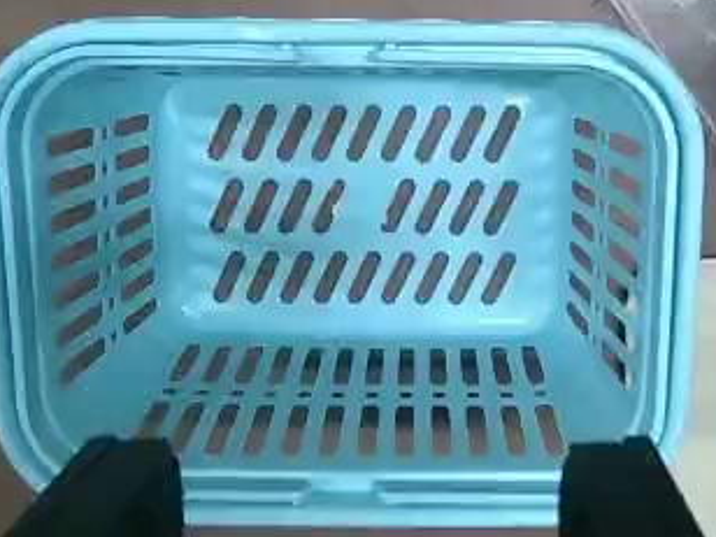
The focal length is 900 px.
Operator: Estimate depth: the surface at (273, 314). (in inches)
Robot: Roughly 23.6 inches from the viewpoint.
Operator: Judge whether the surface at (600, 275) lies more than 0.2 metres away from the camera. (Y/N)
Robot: Y
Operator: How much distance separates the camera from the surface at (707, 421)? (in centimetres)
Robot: Looks like 60.2 centimetres.
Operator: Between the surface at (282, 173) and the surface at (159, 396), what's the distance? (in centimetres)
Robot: The distance is about 15.6 centimetres.
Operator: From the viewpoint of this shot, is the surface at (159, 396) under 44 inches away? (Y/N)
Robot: Y
